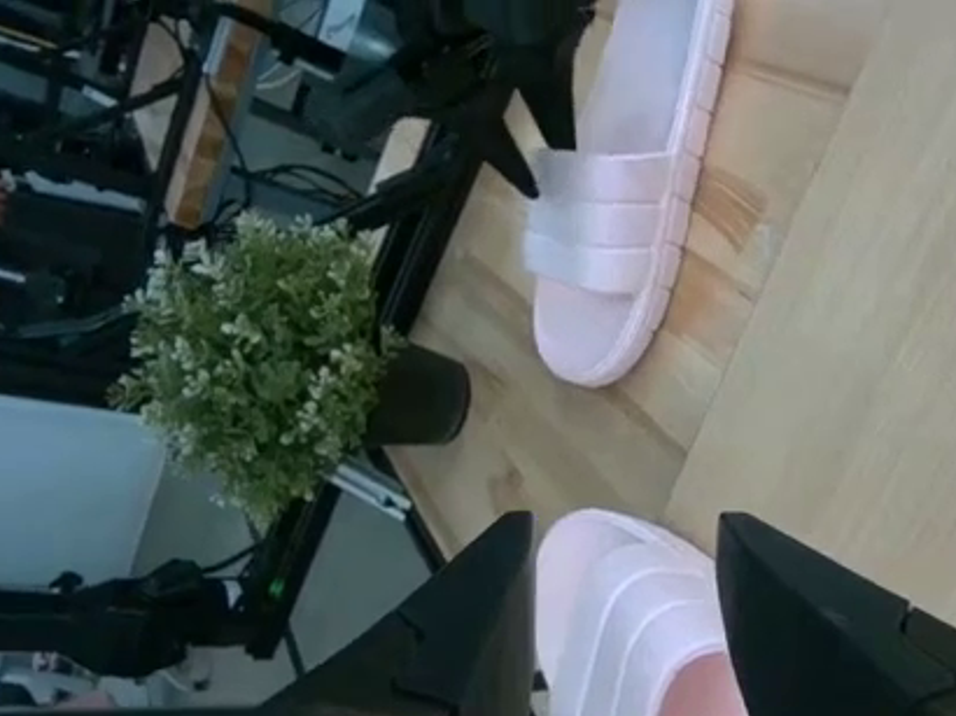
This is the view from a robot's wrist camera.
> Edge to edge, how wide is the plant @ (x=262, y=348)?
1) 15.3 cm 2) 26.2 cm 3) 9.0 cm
1
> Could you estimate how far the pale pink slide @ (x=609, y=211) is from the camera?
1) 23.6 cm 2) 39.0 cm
2
